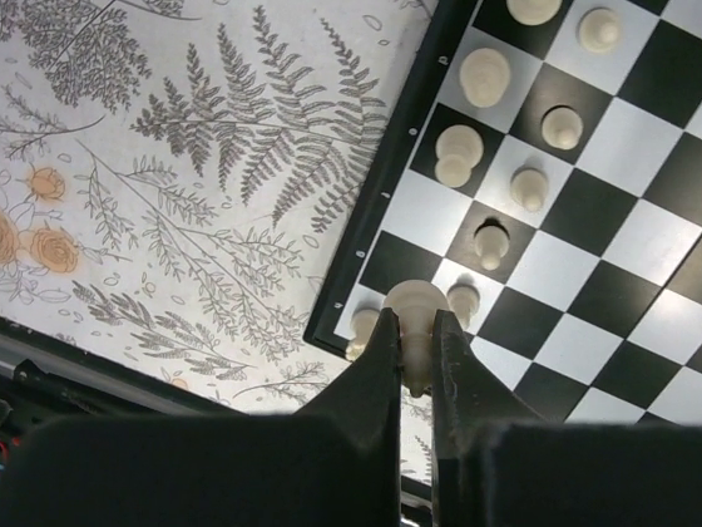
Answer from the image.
Assess if point (48,112) is at a larger distance from the camera than point (379,379). Answer yes or no.
Yes.
So how far away from us is point (69,473) in this picture?
3.4 centimetres.
Which one is more in the foreground, point (687,148) or point (253,333)?
Point (687,148).
which of point (618,151) and point (287,364) does the camera see from farther away
Point (287,364).
how far is it point (48,112) to point (379,379)
26.3 centimetres.
Point (287,364) to point (253,333), how far?
2.6 centimetres.
